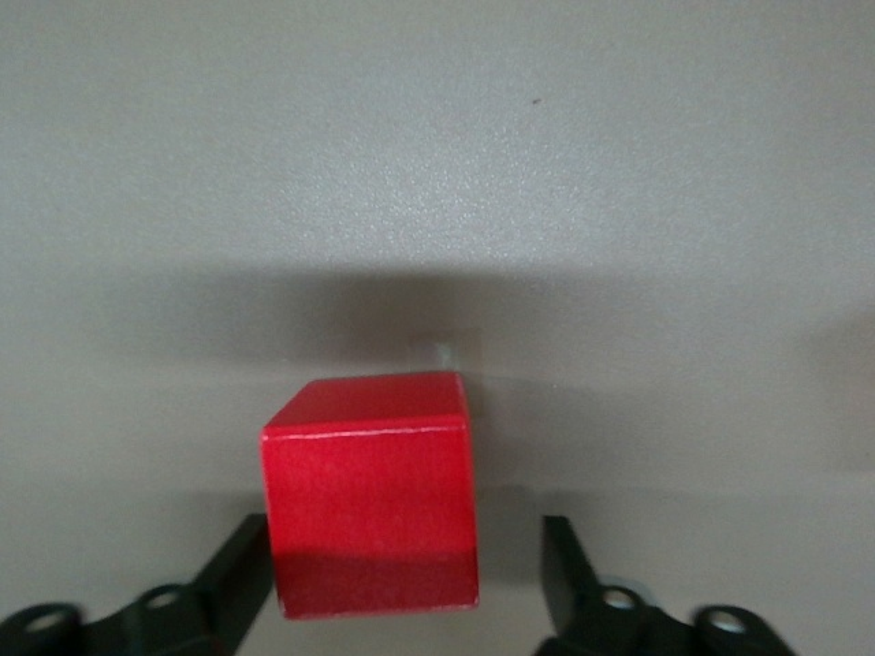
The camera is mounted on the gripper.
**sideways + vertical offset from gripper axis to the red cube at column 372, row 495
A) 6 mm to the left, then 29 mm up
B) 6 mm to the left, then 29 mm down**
A

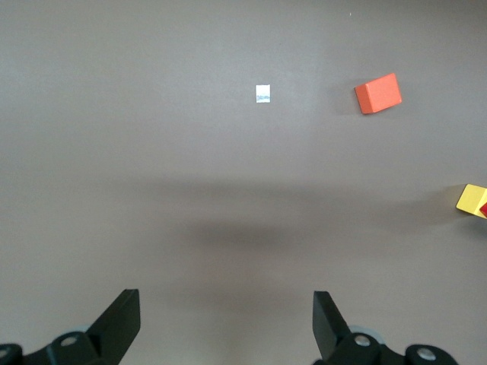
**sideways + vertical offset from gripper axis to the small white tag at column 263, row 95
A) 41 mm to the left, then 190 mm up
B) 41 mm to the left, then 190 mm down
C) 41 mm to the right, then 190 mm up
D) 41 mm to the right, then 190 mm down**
C

